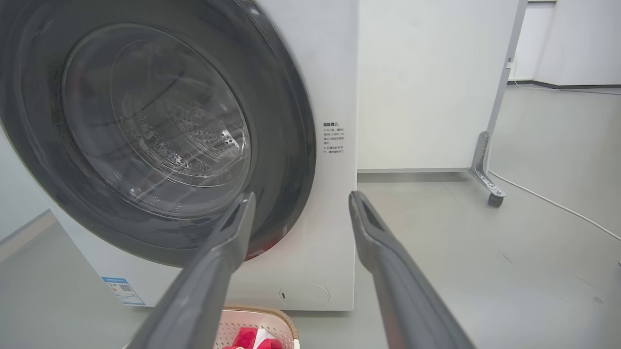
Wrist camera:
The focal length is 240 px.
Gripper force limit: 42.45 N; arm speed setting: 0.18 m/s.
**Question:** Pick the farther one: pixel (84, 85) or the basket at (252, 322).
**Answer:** the basket at (252, 322)

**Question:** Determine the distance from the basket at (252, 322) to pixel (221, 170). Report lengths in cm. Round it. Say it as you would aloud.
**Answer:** thirty centimetres

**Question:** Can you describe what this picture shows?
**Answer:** A gripper's two grey fingers reach toward a front-loading washing machine with a round dark door, with a basket holding some cloth below and a white panel on a wheeled stand to the right.

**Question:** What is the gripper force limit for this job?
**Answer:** The gripper force limit is 42.45 N.

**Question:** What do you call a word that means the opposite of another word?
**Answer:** An antonym

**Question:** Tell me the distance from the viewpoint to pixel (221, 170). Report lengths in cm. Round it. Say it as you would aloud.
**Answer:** forty-three centimetres

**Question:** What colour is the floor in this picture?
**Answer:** The floor is light grey.

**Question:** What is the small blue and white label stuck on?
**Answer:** The front of the washing machine

